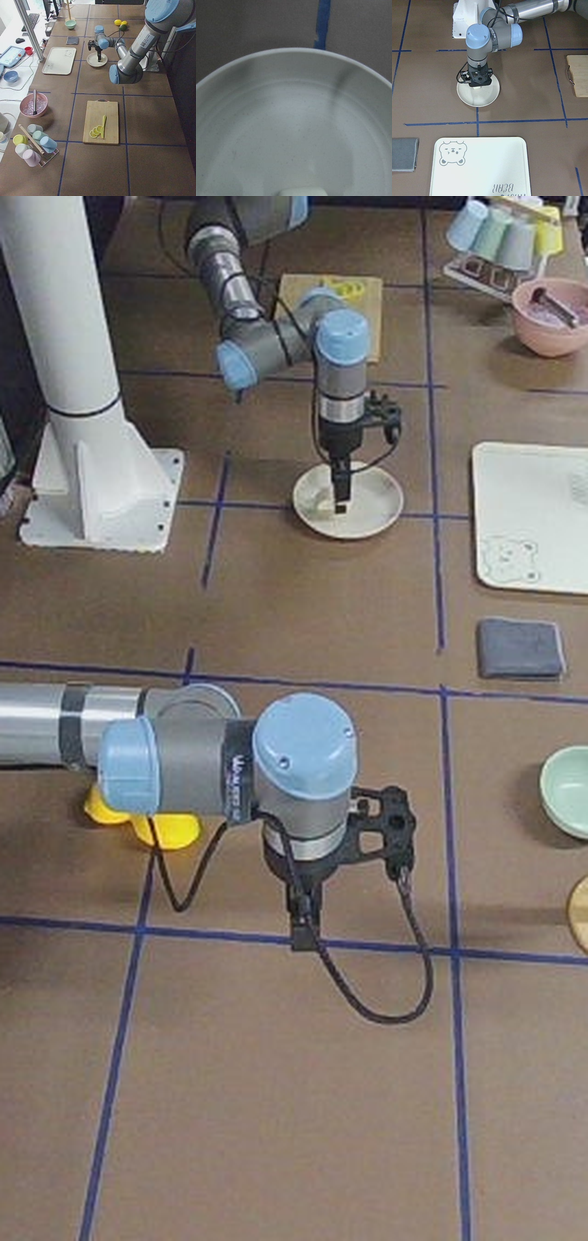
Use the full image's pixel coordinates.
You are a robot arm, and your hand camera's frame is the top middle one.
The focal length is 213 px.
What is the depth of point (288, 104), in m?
0.17
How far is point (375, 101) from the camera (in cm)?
16.7
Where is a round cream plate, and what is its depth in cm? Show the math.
Location: (277, 109)
Endpoints: (288, 48), (288, 188)
Size in pixels = 188 - 48 = 140 px
Real size ≈ 10.9 cm
Depth = focal length × real size / size in pixels = 213 × 10.9 / 140 = 16.6 cm
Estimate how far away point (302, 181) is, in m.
0.17
